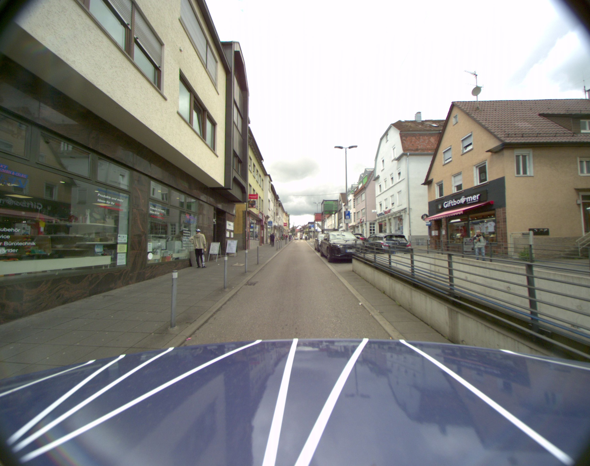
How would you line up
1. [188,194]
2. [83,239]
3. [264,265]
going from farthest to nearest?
[264,265] → [188,194] → [83,239]

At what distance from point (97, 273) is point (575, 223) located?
22.6 meters

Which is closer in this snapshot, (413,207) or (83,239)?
(83,239)

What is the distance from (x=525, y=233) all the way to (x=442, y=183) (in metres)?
7.18

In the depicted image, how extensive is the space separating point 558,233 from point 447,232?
577 cm

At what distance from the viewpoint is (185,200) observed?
9002 mm

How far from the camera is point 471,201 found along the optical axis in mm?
14443

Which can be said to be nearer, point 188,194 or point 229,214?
point 188,194

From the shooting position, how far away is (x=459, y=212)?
14.5m

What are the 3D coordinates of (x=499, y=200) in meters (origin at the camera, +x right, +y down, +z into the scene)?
(12.34, -2.14, 12.59)

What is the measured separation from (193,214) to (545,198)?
19.6 metres

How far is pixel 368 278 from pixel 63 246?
8506mm

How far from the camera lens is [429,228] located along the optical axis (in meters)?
19.3

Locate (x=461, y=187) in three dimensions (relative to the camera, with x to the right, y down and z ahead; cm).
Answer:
(1302, -376, 1633)

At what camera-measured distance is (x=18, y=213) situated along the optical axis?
1126 cm

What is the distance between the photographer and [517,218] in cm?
1211

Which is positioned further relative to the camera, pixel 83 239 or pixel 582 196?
pixel 582 196

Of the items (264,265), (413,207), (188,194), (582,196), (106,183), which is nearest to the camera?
(106,183)

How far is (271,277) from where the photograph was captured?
27.1 feet

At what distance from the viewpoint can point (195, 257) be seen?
884 cm

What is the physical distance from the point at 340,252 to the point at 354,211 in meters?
37.1

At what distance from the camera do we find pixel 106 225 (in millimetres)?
5955

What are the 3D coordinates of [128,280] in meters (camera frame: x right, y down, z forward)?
(-4.71, 1.26, 5.82)
